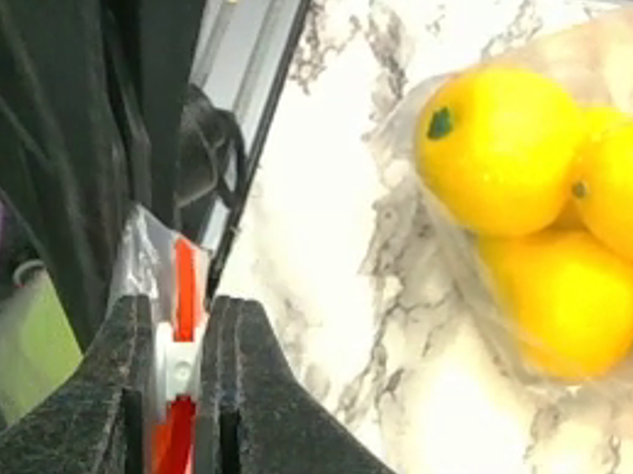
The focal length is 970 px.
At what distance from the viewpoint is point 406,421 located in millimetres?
481

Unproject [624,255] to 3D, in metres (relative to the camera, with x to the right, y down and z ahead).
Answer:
(0.133, 0.008, 0.430)

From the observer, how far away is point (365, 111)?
0.573 meters

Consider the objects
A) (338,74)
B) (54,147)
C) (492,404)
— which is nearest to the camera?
(54,147)

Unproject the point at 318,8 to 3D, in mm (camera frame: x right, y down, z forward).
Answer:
(1, -146, 613)

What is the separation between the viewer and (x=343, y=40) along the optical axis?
60.0 cm

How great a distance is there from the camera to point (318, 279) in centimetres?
51.8

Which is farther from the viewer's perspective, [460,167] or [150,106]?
[460,167]

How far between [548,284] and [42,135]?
0.319m

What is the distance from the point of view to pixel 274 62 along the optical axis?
591 millimetres

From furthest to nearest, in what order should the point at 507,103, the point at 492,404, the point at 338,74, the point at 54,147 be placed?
the point at 338,74
the point at 492,404
the point at 507,103
the point at 54,147

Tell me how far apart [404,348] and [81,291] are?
34.6cm

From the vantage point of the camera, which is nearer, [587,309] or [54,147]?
[54,147]

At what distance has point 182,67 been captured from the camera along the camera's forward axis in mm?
159

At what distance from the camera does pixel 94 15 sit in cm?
14.9

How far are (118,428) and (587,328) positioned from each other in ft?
1.227

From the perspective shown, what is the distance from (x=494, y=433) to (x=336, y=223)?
139 millimetres

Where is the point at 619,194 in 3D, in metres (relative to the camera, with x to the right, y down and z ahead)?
(0.123, -0.018, 0.404)

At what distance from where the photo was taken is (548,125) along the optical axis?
42.8 cm

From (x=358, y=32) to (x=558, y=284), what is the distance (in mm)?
233

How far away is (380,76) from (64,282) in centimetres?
43.2

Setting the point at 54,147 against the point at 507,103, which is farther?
the point at 507,103

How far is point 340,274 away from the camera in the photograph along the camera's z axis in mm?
519
